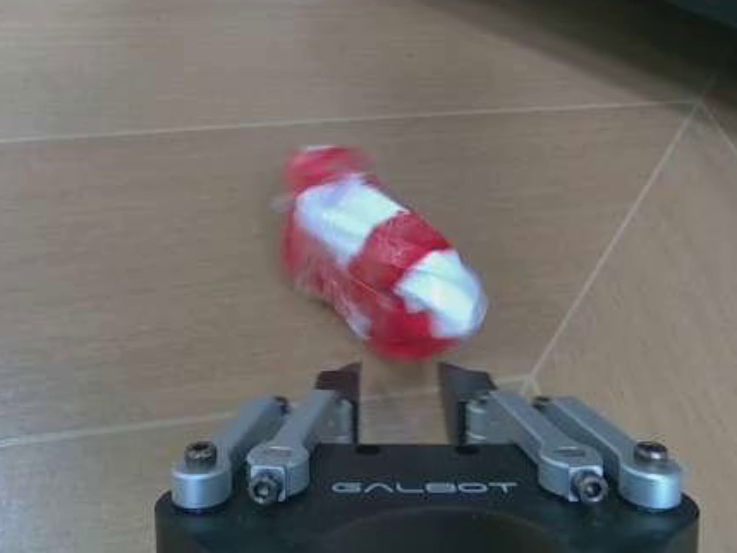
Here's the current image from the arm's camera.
Input: distance from camera to pixel (x=30, y=143)? [metres] Answer in JSON.
Output: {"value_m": 0.294}
Input: Between pixel (x=140, y=538) and pixel (x=306, y=83), how far is it? [metres] Answer in JSON.
Output: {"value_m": 0.219}
Input: Measure pixel (x=30, y=143) to pixel (x=524, y=115), straight line. [metres] Answer in JSON.
Output: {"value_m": 0.232}
Input: Please report the distance between the lens and pixel (x=114, y=335). [metres] Answer in JSON.
Output: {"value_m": 0.244}
Input: Pixel (x=583, y=201) is how far from the camera? [metres] Answer in JSON.
Output: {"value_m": 0.300}
Input: Please tell me the depth of pixel (x=536, y=208) as seen from the camera. [metres] Answer in JSON.
Output: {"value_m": 0.296}
Input: Of pixel (x=524, y=115) and pixel (x=140, y=538), which sits deeper in the scene? Answer in JSON.
Output: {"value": "pixel (x=524, y=115)"}
